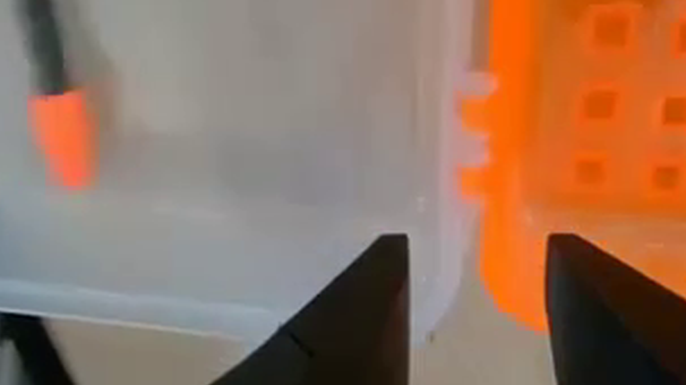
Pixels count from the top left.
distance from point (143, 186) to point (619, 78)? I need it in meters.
About 0.116 m.

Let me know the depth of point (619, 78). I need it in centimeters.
About 15.0 cm.

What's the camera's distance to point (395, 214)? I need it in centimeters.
About 18.0 cm.

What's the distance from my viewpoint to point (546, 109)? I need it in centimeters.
About 15.7 cm.

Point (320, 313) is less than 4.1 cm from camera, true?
No.

